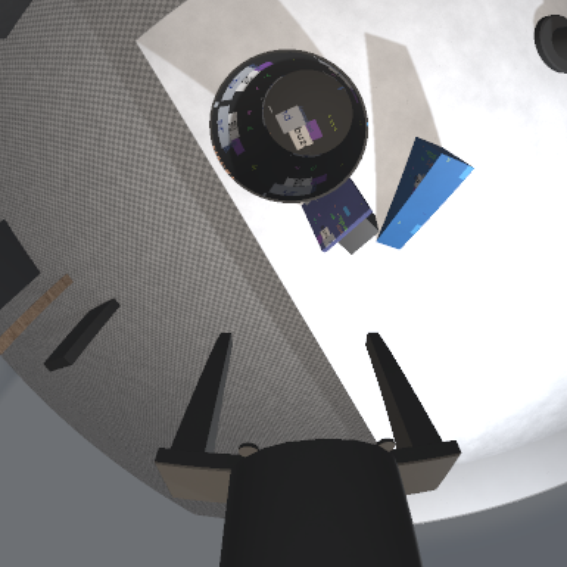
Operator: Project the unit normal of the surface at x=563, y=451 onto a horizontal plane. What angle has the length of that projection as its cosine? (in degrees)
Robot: 0
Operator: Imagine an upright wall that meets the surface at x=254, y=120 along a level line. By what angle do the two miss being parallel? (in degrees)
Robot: 1
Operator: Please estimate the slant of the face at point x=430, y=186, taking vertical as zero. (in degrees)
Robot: 54
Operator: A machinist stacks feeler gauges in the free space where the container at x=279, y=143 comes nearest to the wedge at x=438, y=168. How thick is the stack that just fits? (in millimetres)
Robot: 88
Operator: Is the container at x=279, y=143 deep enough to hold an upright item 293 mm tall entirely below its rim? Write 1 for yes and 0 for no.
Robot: 0
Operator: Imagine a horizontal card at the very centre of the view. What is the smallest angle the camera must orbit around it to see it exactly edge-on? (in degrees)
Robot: 55
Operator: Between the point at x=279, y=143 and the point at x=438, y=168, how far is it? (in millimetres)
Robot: 222
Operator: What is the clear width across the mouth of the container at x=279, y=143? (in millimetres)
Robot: 127
